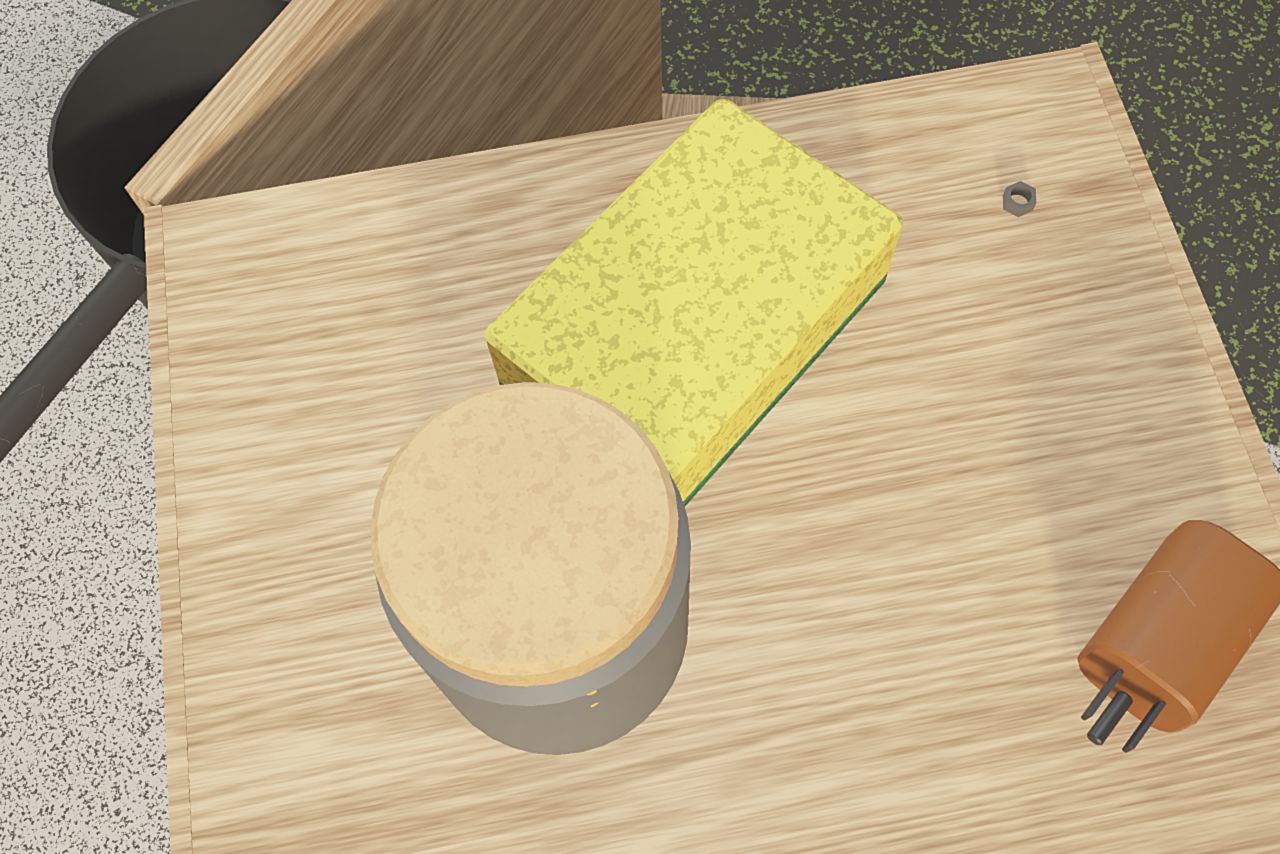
**Question:** Check: the nut at [1021, 191] nearer than 100 cm to camera?
**Answer:** Yes

**Question:** Seen from the camera, which is farther off, the jar at [536, 565] or the plug at [1178, 631]? Reply in plain English.
**Answer:** Farther: the plug

**Question:** which one is more distant the point at [36, 151] or the point at [873, 801]
Reply in plain English.
**Answer:** The point at [36, 151] sits farther back.

**Question:** checking depth order, the point at [89, 156] or the point at [1215, 547] nearer the camera? Reply in plain English.
**Answer:** The point at [1215, 547].

**Question:** Give the depth of the sponge at [703, 290] relative to the camera. Reply in plain English.
**Answer:** The camera is 36.8 cm from the sponge at [703, 290].

**Question:** depth of the point at [1103, 440]
Reply in plain English.
**Answer:** Its depth is about 38.5 cm.

